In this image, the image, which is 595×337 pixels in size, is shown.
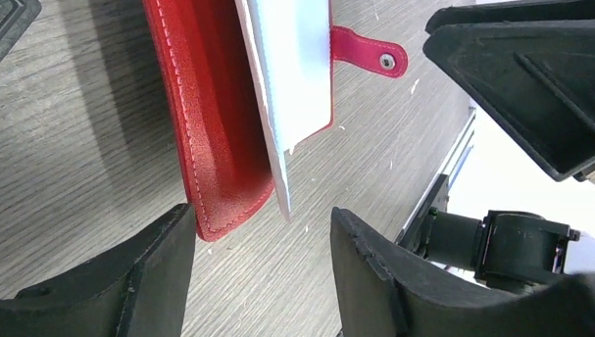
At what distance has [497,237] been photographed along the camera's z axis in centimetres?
47.5

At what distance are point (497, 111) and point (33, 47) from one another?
179 millimetres

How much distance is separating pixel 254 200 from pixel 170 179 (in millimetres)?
36

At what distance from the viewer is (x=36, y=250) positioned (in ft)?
0.423

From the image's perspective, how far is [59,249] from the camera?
0.444 ft

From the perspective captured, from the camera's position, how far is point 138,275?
8.2cm

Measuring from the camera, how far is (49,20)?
4.74 inches

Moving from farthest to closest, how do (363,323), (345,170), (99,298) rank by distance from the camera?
(345,170) > (363,323) > (99,298)

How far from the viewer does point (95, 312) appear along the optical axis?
6.1cm

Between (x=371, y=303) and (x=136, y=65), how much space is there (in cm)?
11.6

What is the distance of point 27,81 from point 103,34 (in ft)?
0.099

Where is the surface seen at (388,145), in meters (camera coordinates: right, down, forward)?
(0.084, -0.022, 0.400)

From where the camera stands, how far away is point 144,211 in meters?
0.164

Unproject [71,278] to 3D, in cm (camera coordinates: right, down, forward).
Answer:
(-4.3, 2.1, 7.8)

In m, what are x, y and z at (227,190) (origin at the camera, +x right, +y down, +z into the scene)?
(-0.026, 0.008, 0.156)

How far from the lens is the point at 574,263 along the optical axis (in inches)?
17.27

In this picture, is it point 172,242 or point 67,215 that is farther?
point 67,215

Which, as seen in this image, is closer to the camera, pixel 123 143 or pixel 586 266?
pixel 123 143

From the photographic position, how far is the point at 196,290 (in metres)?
0.198

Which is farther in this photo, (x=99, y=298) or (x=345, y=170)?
(x=345, y=170)

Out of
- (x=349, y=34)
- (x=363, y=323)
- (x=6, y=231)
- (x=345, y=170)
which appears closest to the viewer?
(x=363, y=323)

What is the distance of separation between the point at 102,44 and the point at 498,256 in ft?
1.486
